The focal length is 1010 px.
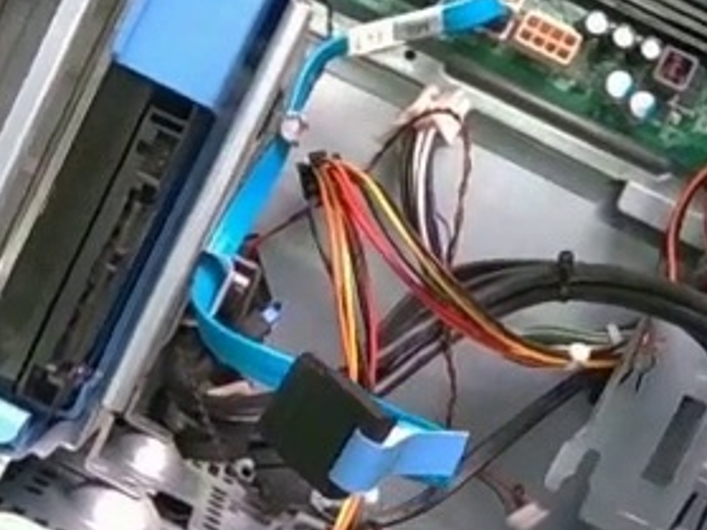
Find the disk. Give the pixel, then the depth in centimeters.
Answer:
[97, 242], 18.7 centimeters

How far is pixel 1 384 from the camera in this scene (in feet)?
0.608

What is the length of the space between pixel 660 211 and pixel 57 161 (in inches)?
8.42

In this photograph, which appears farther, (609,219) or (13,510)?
(609,219)

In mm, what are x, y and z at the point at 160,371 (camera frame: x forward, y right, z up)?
(293, -57, -32)

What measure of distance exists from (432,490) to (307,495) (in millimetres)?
59

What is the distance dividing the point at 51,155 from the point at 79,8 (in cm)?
2.8

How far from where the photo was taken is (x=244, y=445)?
275mm

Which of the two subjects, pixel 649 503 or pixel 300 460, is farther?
pixel 649 503

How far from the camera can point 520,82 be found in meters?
0.331

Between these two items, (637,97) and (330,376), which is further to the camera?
(637,97)

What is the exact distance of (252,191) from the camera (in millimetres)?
261

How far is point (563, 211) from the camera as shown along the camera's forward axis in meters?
0.341

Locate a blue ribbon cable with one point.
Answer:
(386, 452)

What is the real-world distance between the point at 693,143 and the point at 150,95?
0.204 metres

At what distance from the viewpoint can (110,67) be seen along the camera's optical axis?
0.605 ft

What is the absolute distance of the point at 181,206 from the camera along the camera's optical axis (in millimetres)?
192

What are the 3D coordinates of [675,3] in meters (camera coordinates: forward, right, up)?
(0.322, 0.098, 0.080)

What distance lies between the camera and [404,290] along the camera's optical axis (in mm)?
316
